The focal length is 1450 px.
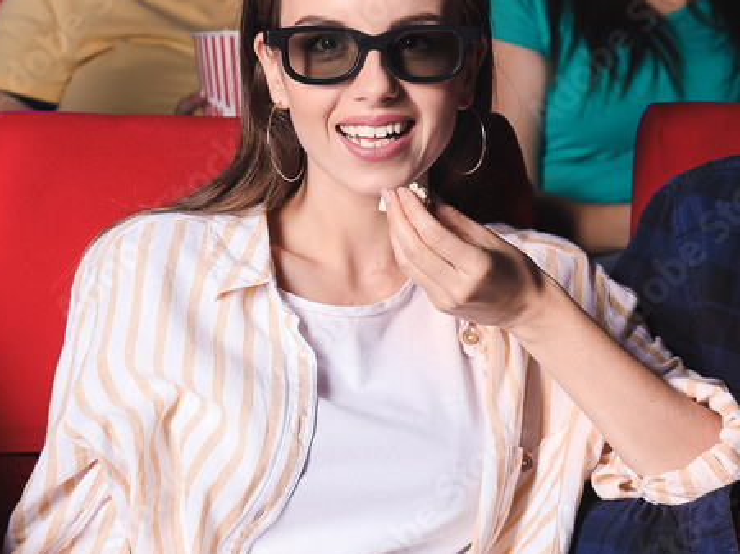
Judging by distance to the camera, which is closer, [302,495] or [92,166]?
[302,495]

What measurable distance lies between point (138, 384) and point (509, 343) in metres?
0.29

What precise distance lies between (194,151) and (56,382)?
302 millimetres

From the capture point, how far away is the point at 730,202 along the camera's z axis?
4.12ft

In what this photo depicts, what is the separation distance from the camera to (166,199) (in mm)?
1354

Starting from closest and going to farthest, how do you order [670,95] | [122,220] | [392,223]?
[392,223]
[122,220]
[670,95]

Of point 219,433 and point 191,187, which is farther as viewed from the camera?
point 191,187

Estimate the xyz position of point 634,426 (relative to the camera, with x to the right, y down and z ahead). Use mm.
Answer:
(198, 112, 1072)

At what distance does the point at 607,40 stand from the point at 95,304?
3.69ft

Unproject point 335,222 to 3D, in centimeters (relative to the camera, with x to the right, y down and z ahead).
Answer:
(-3, -5, 123)

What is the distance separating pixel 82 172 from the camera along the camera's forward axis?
4.42 ft

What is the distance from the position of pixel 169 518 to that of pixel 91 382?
119mm

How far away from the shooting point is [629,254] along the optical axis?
4.29 ft

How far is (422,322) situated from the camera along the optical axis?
119 centimetres

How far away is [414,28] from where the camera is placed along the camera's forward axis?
1107 mm

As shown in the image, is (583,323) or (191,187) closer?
(583,323)

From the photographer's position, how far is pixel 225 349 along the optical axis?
1.15 meters

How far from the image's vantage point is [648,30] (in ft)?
6.85

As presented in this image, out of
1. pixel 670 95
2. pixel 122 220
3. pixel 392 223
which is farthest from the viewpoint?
pixel 670 95

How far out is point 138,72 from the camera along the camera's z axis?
2.25 metres

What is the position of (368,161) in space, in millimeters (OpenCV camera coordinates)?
(-1, -91, 1143)

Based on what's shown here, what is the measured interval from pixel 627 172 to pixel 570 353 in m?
1.06

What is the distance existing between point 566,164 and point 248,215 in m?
0.97
